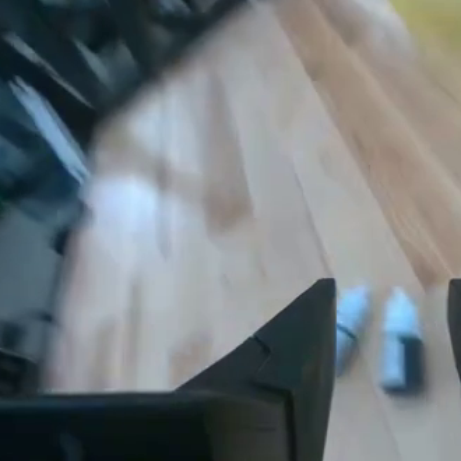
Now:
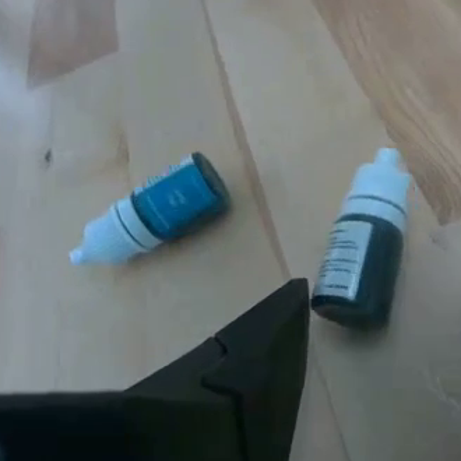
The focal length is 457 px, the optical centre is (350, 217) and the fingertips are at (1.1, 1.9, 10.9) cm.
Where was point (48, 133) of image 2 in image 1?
[222, 263]
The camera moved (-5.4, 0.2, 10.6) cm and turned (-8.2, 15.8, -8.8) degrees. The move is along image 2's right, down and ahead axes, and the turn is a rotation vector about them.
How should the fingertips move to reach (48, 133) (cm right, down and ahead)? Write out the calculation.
Match in image 1: (222, 263)
Lens distortion: small
Corrected for the turn = (222, 263) rotated by (8.2, -15.8, 8.8) degrees = (70, 166)
Shift in y = 166 − 133 = 33 px
Pixels from centre = 166 − 217 = -51 px
Depth = (focal length × move down − pixels from centre × move ahead) / shift = (457 × 0.2 − (-51) × 10.6) / 33 = (91.4 − (-540.6)) / 33 = 632 / 33 = 19.2 cm
Right of the camera ≈ -12.9 cm
Down from the camera ≈ -3.6 cm
Offset = (right, down, depth) − fingertips = (-12.9, -3.6, 19.2) − (1.1, 1.9, 10.9) = (-14.0, -5.5, 8.3) cm
Between the fingers? no
